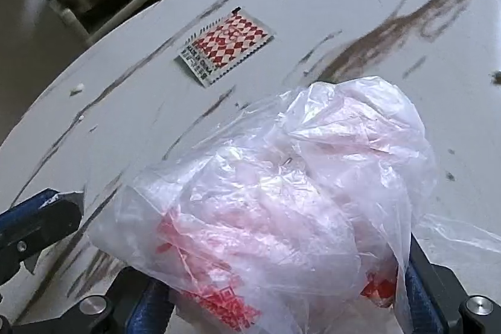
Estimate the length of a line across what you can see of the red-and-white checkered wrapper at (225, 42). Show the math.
Actual size ≈ 6.1 cm
Endpoints: (190, 69), (256, 20)
Size in the image = √((256 - 190)² + (69 - 20)²) = 82 px
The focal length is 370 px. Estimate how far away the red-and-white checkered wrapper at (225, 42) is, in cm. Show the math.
Distance from the camera = focal length · actual size / size in the image = 370 · 6.1 / 82 = 27.5 cm
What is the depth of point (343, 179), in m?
0.090
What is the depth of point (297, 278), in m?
0.081
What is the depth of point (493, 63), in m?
0.171
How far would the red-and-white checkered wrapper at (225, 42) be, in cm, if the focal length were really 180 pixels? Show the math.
Distance from the camera = focal length · actual size / size in the image = 180 · 6.1 / 82 = 13.4 cm
